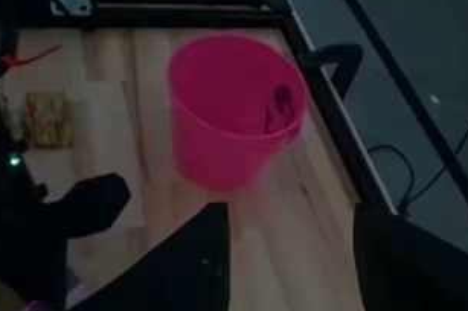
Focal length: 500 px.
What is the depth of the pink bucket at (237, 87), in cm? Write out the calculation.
Physical size ≈ 16.3 cm
Edge pixels: (233, 36), (244, 184)
Size in pixels = sqrt((244 - 233)^2 + (184 - 36)^2) = 148 px
Depth = focal length * physical size / size in pixels = 500 * 16.3 / 148 = 55.1 cm
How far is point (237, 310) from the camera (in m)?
0.469
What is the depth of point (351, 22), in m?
2.348
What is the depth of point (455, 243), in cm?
165.9
